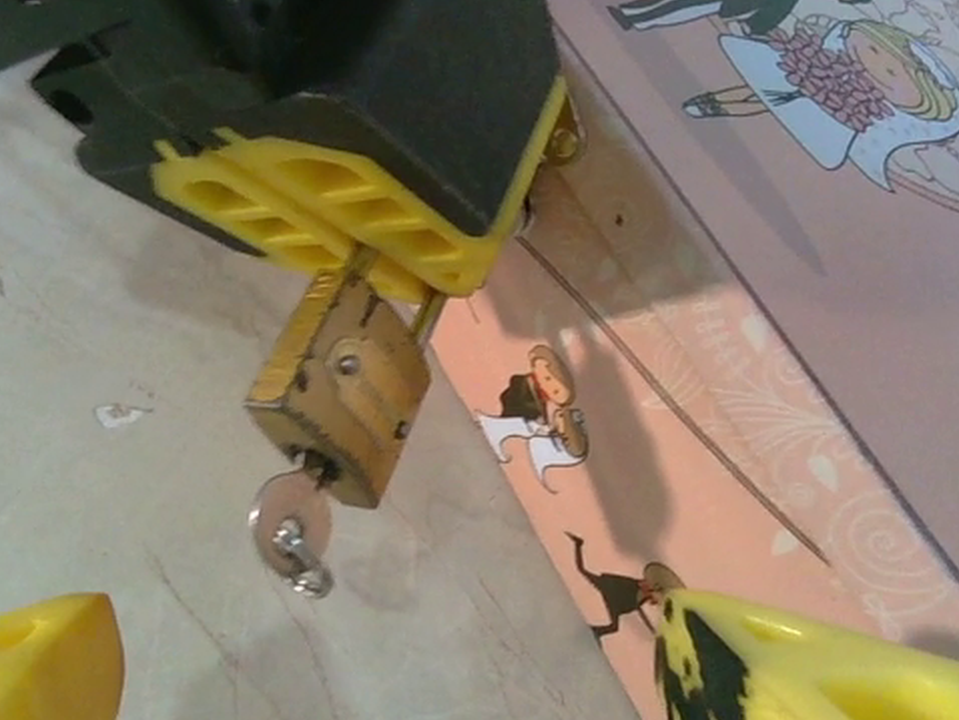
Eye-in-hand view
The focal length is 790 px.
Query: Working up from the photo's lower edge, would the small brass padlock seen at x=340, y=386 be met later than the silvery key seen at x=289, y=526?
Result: yes
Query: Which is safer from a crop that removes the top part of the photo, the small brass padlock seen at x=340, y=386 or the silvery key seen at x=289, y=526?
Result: the silvery key
